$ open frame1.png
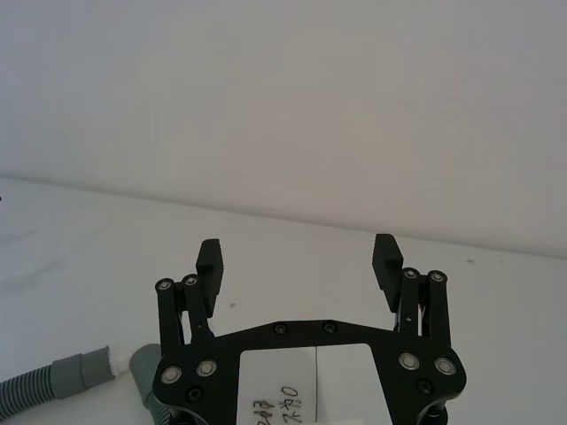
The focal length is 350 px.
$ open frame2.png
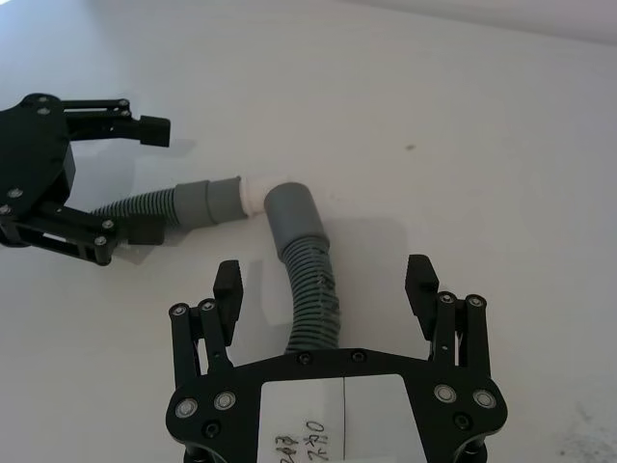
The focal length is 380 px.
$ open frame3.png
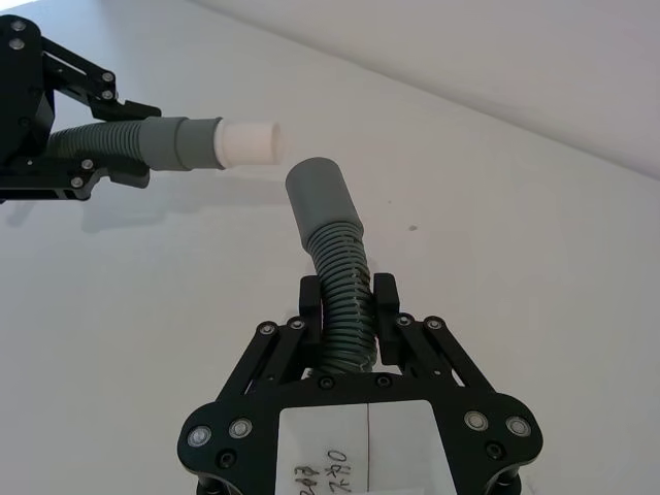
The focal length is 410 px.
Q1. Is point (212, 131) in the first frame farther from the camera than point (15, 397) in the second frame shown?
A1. Yes.

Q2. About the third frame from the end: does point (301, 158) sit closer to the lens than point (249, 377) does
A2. No.

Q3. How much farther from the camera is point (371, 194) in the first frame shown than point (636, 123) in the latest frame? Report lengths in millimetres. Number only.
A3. 111

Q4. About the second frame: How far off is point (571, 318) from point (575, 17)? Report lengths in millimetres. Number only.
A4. 227

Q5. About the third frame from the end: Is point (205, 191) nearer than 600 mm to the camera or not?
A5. Yes.

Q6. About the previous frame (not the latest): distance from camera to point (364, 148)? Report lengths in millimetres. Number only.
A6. 232

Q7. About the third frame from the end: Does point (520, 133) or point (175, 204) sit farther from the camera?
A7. point (175, 204)

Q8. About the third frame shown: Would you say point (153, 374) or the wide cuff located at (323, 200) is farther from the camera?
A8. point (153, 374)

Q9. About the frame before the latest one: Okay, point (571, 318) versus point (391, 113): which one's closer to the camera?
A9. point (571, 318)

